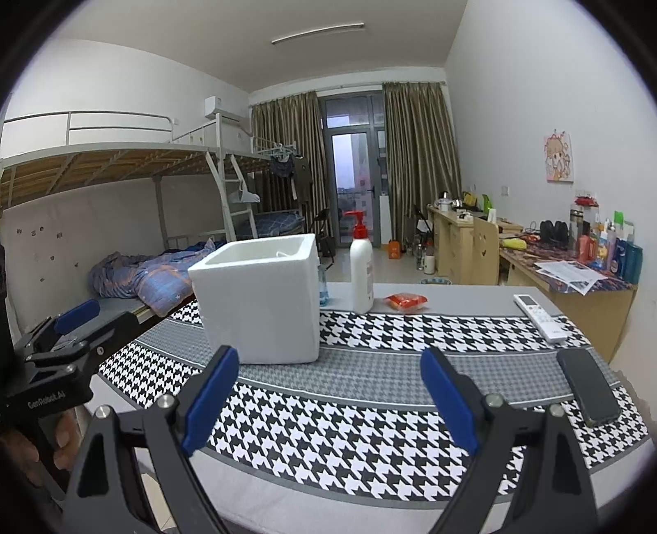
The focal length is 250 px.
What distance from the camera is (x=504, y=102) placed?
133.1cm

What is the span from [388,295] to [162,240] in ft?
8.924

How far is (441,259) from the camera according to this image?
256.8 centimetres

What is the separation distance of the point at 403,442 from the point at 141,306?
1635 mm

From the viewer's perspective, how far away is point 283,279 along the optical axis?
31.1 cm

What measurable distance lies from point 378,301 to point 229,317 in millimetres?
326

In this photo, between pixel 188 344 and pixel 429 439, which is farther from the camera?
pixel 188 344

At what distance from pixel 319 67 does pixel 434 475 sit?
4508 millimetres

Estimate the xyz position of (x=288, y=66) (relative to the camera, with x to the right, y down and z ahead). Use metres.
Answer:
(-0.625, -3.306, 2.811)

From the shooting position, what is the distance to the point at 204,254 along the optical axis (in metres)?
1.673

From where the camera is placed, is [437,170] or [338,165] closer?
[437,170]

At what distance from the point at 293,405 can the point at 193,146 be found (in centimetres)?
203.5

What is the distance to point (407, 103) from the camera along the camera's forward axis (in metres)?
3.034

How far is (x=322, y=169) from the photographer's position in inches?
147.24

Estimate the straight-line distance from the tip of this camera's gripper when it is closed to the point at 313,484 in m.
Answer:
0.162

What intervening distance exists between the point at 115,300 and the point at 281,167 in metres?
2.409

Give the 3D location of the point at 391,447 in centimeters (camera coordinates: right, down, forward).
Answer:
(6.5, 17.2, 21.2)

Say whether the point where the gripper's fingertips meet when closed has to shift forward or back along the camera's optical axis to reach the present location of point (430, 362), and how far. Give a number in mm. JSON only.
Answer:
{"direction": "back", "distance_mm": 26}

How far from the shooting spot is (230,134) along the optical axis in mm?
3324

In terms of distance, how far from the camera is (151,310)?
1.294 metres

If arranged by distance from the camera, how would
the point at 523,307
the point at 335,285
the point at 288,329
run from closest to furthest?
the point at 288,329 → the point at 523,307 → the point at 335,285

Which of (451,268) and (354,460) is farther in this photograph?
(451,268)

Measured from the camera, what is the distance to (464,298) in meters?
0.512

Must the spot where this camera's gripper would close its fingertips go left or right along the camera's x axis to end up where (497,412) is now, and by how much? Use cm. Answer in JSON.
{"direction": "right", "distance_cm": 5.5}

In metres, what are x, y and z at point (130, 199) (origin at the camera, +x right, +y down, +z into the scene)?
(-2.014, -0.818, 1.867)

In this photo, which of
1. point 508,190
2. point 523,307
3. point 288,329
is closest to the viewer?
point 288,329

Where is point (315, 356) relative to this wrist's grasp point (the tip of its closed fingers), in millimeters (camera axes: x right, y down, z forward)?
(-21, 76, 232)
